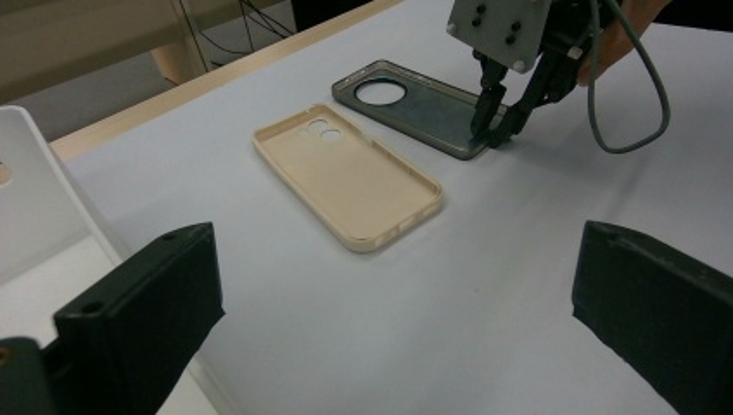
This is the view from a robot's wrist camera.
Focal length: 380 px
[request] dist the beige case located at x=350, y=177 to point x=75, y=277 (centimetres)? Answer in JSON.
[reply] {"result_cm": 19.6}
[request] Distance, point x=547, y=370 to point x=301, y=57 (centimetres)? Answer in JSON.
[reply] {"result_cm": 42.4}
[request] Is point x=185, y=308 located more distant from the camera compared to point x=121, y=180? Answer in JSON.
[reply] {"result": false}
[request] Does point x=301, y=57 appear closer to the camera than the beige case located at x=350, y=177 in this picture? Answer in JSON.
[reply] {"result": false}
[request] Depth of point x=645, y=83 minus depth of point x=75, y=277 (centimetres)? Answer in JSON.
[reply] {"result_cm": 12.1}
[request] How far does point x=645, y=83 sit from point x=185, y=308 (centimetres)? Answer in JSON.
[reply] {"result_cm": 44.5}
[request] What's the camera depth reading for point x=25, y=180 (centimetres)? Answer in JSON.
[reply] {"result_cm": 23.0}
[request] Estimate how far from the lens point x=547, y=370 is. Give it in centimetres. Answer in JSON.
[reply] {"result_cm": 18.0}
